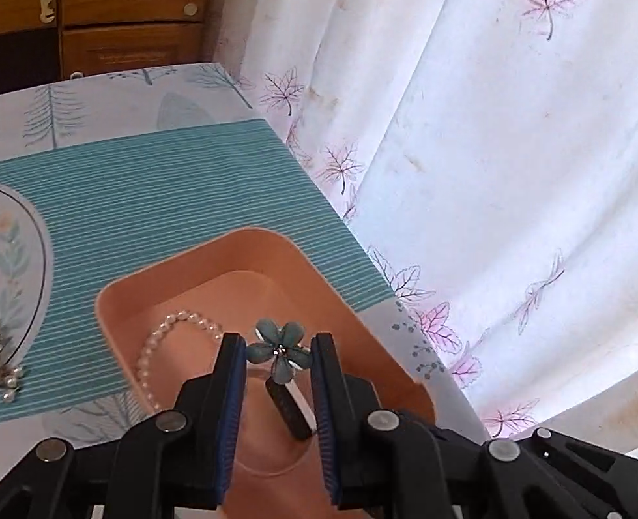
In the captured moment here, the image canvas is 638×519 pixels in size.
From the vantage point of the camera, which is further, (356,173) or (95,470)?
(356,173)

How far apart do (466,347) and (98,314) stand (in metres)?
0.397

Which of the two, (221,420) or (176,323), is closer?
(221,420)

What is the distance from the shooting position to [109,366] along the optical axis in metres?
0.216

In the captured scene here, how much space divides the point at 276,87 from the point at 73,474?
698mm

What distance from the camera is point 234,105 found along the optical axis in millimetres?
413

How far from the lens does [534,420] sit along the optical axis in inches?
13.04

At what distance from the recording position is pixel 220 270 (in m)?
0.272

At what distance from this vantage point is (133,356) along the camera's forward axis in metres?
0.221

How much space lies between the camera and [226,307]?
266mm

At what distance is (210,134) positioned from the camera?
1.218 ft

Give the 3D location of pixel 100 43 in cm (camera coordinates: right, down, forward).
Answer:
(-48.0, -48.2, 70.3)

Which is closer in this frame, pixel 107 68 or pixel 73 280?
pixel 73 280

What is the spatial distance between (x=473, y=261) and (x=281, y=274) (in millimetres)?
230

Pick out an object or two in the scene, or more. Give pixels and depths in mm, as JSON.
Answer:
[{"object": "pink tray", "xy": [343, 320], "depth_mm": 249}, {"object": "blue flower clip", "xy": [279, 350], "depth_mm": 130}, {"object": "desk", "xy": [186, 150], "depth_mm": 348}]

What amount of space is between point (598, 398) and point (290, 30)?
0.637m

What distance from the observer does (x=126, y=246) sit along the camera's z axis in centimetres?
26.9

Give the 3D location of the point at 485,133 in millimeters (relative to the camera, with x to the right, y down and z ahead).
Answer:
(150, -109, 322)
